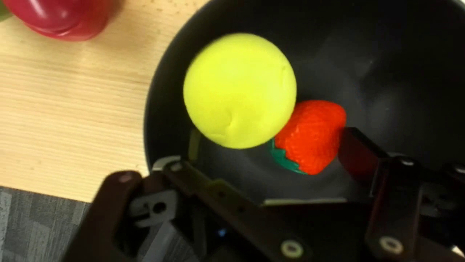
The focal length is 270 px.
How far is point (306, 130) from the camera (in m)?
0.16
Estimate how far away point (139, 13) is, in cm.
18.0
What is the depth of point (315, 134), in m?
0.16
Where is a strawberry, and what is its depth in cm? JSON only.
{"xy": [315, 135], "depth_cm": 15.7}
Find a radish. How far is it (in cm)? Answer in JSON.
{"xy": [69, 18], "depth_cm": 14.4}
